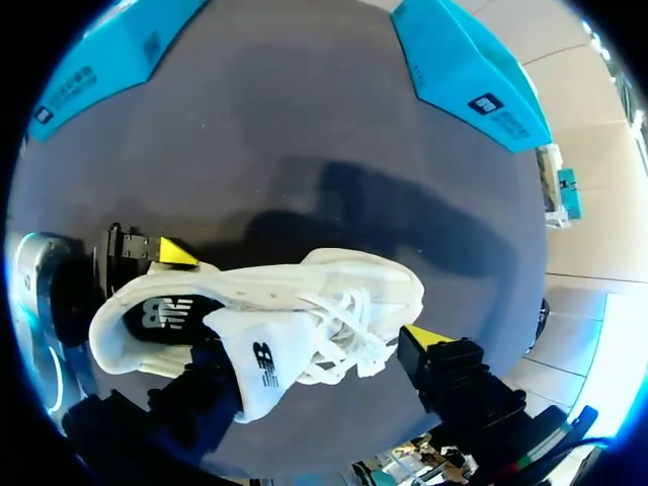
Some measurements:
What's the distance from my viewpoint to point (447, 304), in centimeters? 28.5 centimeters.
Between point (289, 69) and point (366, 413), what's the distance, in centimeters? 48.6 centimeters.
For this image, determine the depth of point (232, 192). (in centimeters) 18.4 centimeters.
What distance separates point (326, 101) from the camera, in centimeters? 21.2 centimeters.
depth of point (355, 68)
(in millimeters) 224 millimeters.
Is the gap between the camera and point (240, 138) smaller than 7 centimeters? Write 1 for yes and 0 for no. 0
